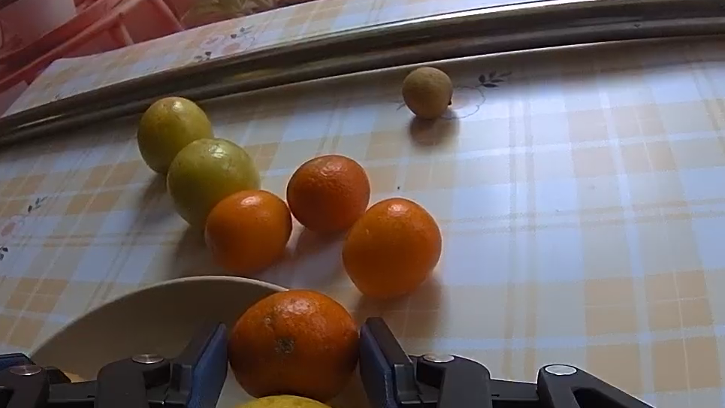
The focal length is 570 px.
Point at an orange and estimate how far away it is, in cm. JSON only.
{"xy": [392, 249], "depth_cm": 20.5}
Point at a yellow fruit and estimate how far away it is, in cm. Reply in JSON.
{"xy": [170, 123], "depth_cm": 31.8}
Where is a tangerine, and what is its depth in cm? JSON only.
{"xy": [296, 340], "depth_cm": 13.2}
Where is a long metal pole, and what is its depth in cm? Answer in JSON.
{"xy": [701, 11], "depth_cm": 24.0}
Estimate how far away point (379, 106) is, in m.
0.320
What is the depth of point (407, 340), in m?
0.204
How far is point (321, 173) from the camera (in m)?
0.247
